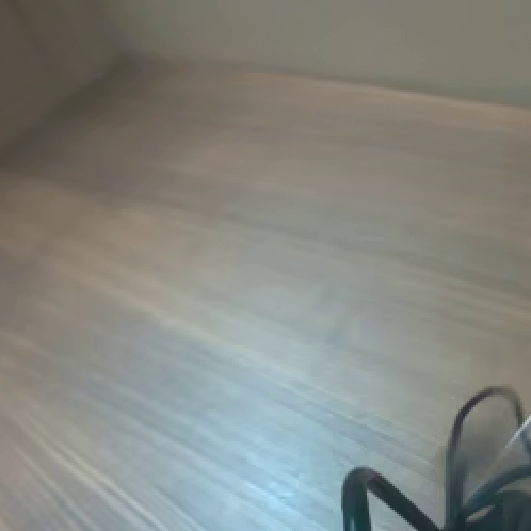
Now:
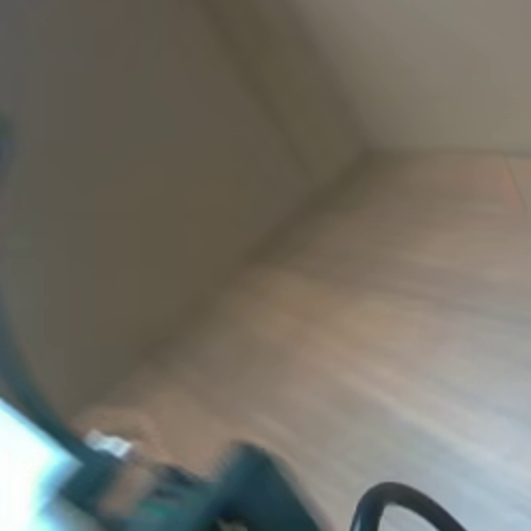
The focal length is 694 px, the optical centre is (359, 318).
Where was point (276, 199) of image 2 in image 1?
[12, 98]
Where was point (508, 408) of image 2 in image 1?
[270, 310]
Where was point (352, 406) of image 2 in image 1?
[108, 316]
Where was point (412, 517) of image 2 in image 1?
[175, 419]
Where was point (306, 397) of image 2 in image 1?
[54, 309]
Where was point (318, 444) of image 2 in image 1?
[70, 356]
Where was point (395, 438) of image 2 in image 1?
[155, 345]
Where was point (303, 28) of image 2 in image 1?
out of view
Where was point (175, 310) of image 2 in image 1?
out of view
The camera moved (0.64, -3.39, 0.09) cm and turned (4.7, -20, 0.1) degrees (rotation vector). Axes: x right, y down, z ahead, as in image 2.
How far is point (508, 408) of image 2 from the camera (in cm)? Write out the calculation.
Match in image 1: (270, 310)
Lens distortion: small
Without the rotation = (270, 310) rotated by (-4.7, 20, -0.1) degrees = (516, 368)
Parallax in y = 368 − 408 = -40 px
Pixels from centre = 368 − 318 = 50 px
Depth = (focal length × move down − pixels from centre × move ahead) / parallax = (694 × (-3.39) − 50 × 0.09) / (-40) = (-2352.66 − 4.5) / (-40) = -2357.16 / (-40) = 58.9 cm
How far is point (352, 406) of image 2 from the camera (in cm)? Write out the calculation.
Match in image 1: (108, 316)
Lens distortion: small
Without the rotation = (108, 316) rotated by (-4.7, 20, -0.1) degrees = (360, 372)
Parallax in y = 372 − 406 = -34 px
Pixels from centre = 372 − 318 = 54 px
Depth = (focal length × move down − pixels from centre × move ahead) / parallax = (694 × (-3.39) − 54 × 0.09) / (-34) = (-2352.66 − 4.86) / (-34) = -2357.52 / (-34) = 69.3 cm
